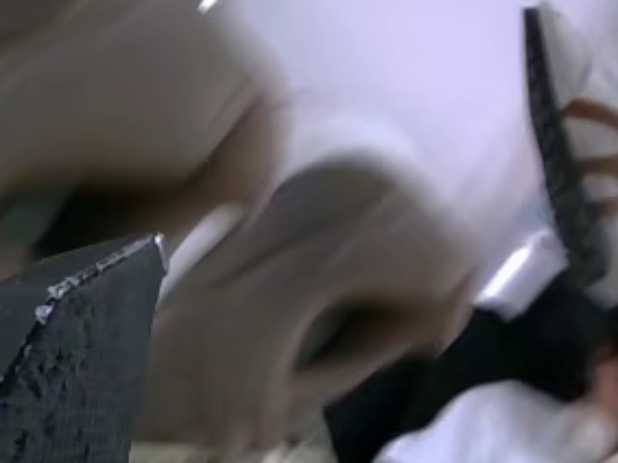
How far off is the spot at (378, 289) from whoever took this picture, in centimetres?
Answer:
approximately 26 centimetres
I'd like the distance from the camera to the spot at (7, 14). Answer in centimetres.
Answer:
approximately 15 centimetres
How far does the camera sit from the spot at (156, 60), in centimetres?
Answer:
approximately 15 centimetres
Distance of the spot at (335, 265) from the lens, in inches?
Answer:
approximately 10 inches
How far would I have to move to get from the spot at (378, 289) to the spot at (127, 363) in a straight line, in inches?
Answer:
approximately 7 inches
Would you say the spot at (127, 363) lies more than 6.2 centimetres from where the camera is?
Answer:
yes
